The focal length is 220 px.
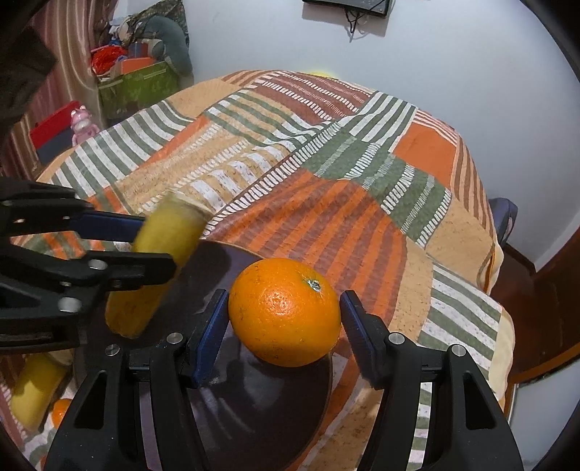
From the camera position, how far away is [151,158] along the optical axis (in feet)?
0.886

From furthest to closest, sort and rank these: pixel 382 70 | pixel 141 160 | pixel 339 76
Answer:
pixel 339 76, pixel 382 70, pixel 141 160

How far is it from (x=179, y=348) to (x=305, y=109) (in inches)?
15.22

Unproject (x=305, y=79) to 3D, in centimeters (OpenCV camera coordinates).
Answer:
(4.5, -33.3, 37.7)

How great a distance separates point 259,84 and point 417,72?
3.009ft

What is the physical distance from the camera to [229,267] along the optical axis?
17.0cm

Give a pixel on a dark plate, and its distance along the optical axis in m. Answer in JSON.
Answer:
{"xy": [261, 406], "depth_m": 0.113}

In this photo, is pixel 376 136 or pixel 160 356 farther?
pixel 376 136

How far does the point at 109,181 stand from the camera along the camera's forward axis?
0.772 ft

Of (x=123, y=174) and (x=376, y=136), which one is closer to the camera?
(x=123, y=174)

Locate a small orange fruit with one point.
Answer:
(60,411)

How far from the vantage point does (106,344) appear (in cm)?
12.0

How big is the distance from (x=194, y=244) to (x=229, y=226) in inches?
3.12

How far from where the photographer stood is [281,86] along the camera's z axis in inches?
13.81

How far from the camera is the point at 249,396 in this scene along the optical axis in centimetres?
11.9

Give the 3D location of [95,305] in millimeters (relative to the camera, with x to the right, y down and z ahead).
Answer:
(-72, 25, 61)

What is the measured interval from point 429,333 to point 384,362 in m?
0.134

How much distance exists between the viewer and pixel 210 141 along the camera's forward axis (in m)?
0.297

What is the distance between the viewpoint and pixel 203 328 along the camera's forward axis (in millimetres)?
82
